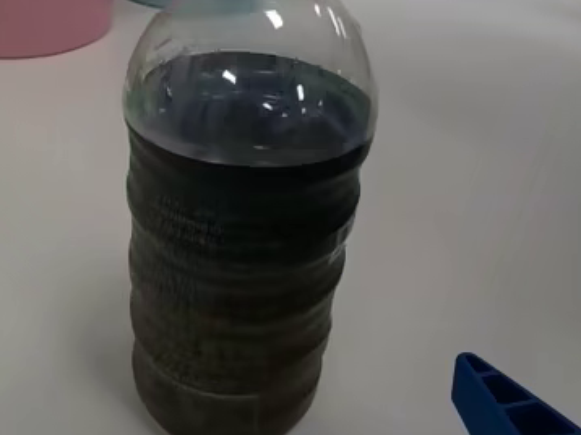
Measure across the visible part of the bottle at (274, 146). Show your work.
Physical size ~ 6.3 cm
Edge pixels: (130, 146), (369, 146)
Size in pixels = 369 - 130 = 239 px
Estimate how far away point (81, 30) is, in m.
0.493
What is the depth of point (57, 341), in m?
0.259
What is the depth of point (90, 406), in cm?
23.4
